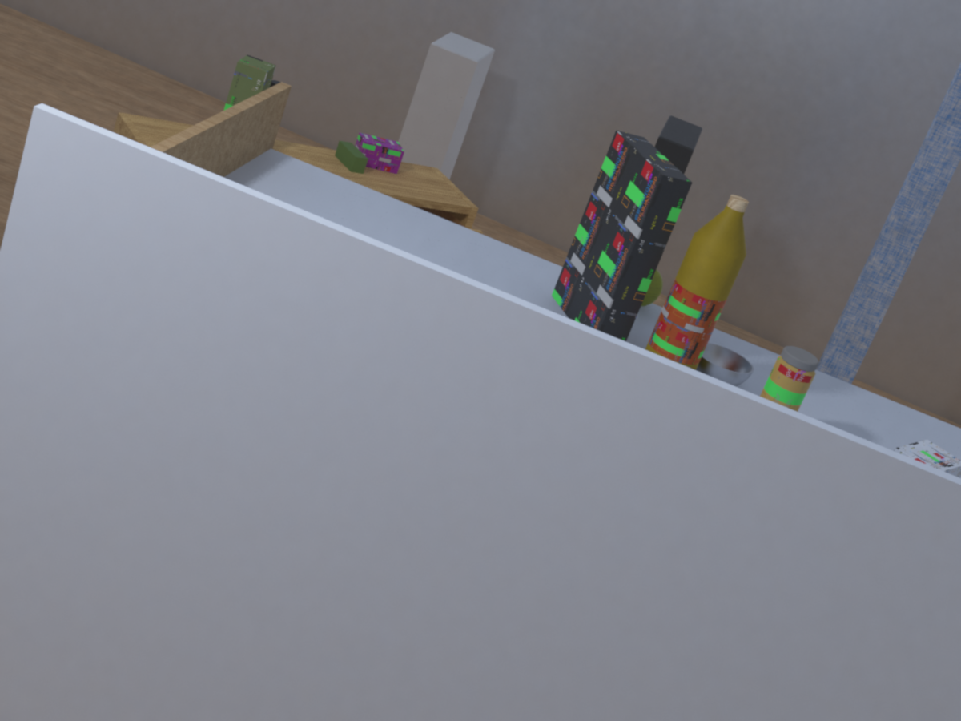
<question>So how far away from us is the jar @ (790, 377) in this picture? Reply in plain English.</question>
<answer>Approximately 2.39 metres.</answer>
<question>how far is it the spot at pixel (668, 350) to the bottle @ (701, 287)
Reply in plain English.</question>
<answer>Close to 0.12 metres.</answer>
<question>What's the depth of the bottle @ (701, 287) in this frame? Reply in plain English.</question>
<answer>It's about 2.41 metres away.</answer>
